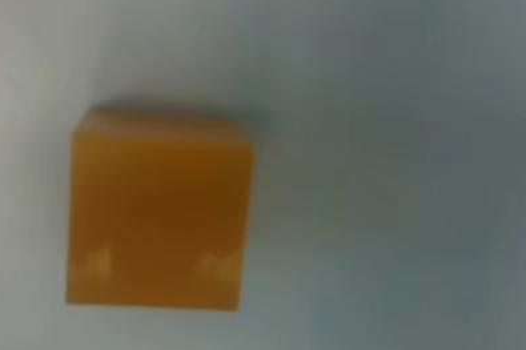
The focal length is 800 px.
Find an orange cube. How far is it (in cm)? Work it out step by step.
Pixel: (159, 210)
Edge pixels: (71, 204), (247, 211)
Apparent size = √((247 − 71)² + (211 − 204)²) = 176 px
Real size ≈ 3.8 cm
Distance = focal length × real size / apparent size = 800 × 3.8 / 176 = 17.3 cm
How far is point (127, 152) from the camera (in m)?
0.171
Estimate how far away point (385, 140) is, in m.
0.219
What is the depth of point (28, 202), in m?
0.213
